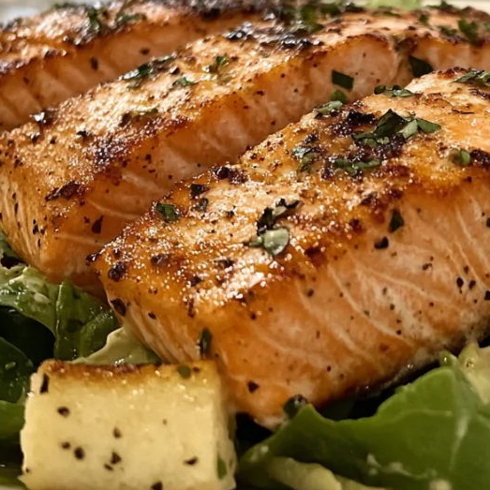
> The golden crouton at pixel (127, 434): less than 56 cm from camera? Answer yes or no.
Yes.
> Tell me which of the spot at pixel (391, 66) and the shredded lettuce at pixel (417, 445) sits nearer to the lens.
shredded lettuce at pixel (417, 445)
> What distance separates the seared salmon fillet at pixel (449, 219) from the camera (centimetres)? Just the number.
28.1
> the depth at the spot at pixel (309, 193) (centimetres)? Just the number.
28.1
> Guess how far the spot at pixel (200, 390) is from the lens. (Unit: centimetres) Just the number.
25.7
